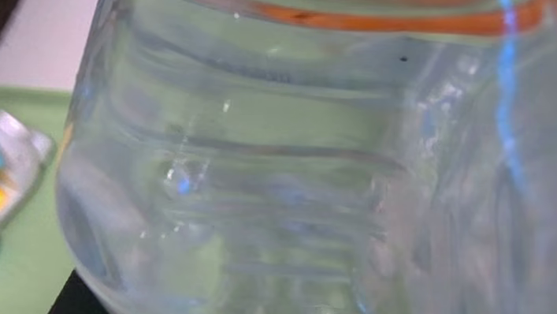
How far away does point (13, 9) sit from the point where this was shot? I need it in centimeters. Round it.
37 centimeters
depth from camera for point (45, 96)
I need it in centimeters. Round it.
32 centimeters
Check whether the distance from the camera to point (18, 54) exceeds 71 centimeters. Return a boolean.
False
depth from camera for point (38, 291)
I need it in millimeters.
256 millimeters
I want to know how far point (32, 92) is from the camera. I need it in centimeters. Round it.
32 centimeters
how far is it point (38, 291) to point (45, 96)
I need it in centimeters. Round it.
13 centimeters
